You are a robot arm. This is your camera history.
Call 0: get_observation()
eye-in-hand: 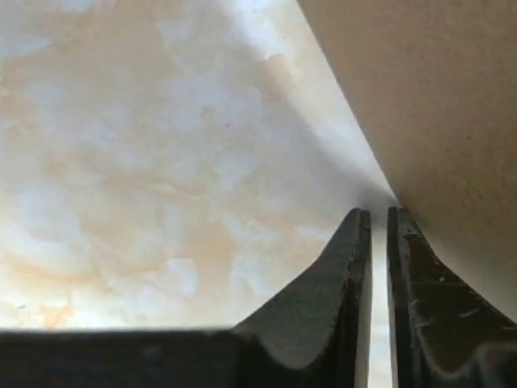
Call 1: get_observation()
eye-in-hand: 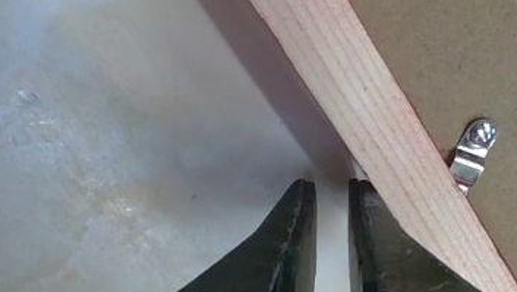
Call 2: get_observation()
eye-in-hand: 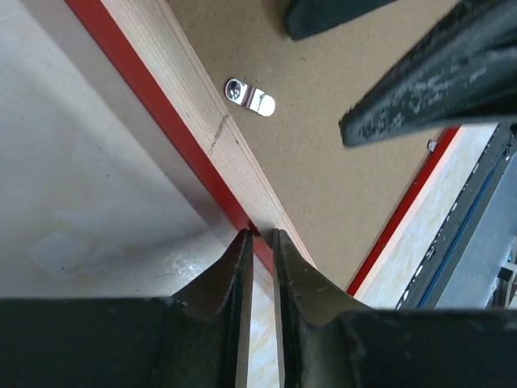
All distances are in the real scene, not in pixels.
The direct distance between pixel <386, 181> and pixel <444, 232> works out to 0.238m.
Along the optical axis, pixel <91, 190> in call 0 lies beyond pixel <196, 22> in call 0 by 0.031m.
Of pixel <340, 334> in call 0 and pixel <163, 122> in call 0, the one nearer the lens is pixel <340, 334> in call 0.
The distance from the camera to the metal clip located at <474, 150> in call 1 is 0.145m.
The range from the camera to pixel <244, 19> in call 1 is 0.137m.
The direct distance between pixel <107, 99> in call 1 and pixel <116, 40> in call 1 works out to 0.013m.
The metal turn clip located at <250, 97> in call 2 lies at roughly 0.131m from the camera.
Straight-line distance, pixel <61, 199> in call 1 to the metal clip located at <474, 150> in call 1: 0.095m.
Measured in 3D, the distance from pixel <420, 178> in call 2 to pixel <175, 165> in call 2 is 0.193m.
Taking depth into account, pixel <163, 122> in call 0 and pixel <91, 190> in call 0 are 0.028m apart.
